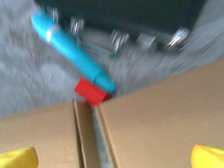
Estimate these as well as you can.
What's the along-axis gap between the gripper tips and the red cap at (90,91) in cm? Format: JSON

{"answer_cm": 17.9}

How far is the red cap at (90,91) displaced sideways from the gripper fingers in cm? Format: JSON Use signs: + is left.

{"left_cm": 3.9}

